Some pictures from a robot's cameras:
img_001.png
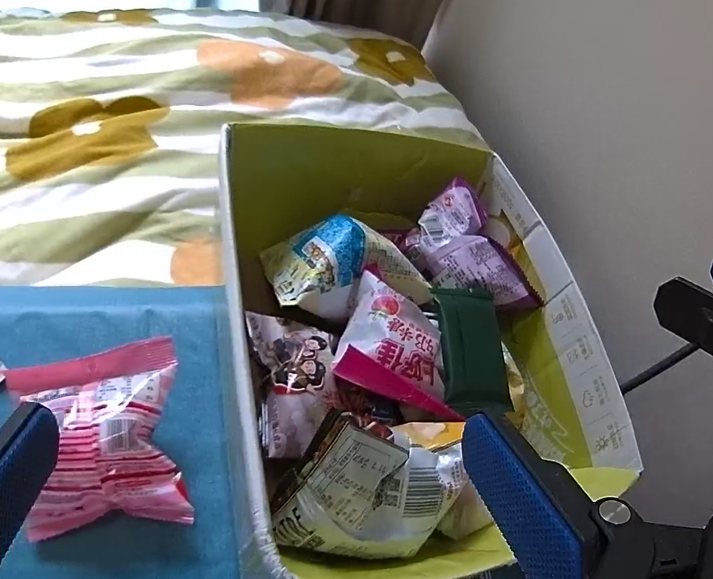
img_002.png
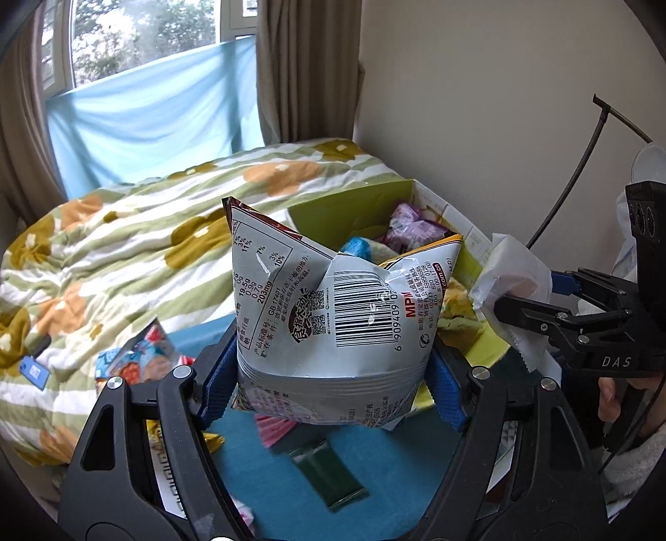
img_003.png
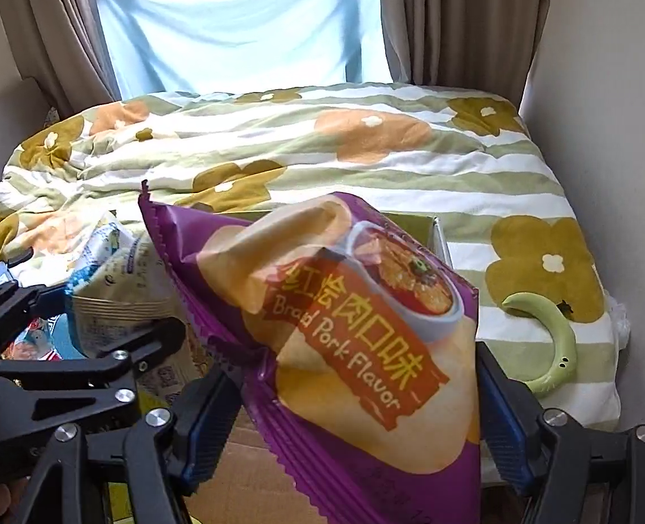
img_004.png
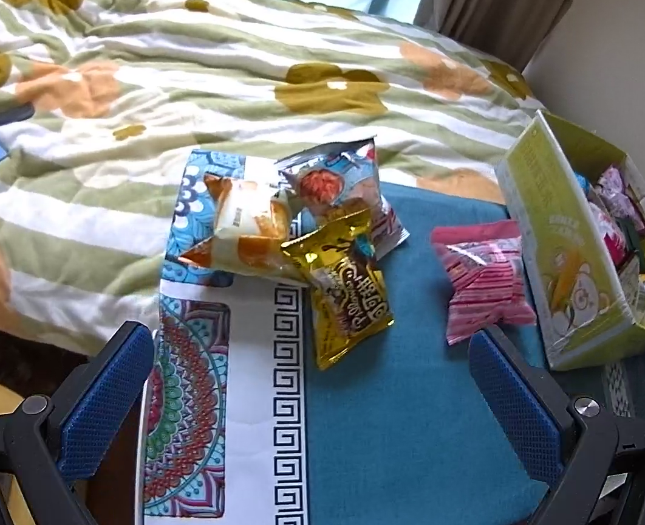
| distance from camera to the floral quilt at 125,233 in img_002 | 68.8 cm |
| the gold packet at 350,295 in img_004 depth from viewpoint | 29.9 cm |
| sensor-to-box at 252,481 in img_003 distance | 26.8 cm |
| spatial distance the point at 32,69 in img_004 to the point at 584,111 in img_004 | 170.7 cm |
